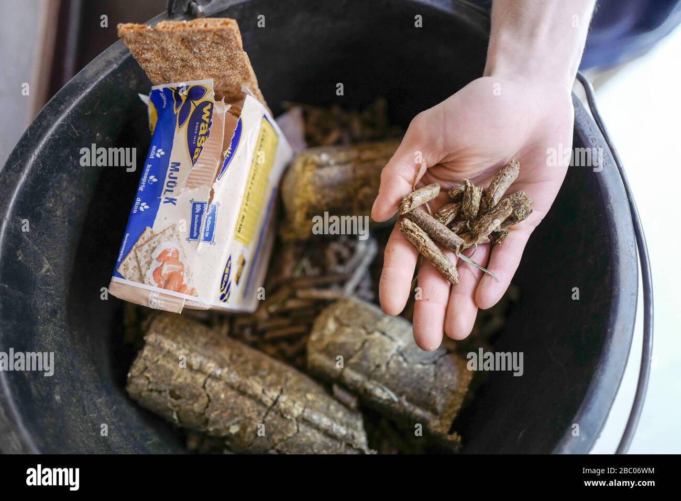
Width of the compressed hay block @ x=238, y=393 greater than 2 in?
yes
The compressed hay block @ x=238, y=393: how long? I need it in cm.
It comes to about 18.4 cm.
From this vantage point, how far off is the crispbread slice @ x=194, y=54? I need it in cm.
It's roughly 37.8 cm from the lens.
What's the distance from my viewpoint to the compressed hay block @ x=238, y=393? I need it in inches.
Around 17.2 in.
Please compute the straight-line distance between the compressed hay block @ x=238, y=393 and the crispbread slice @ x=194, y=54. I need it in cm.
Estimated: 24.3 cm.
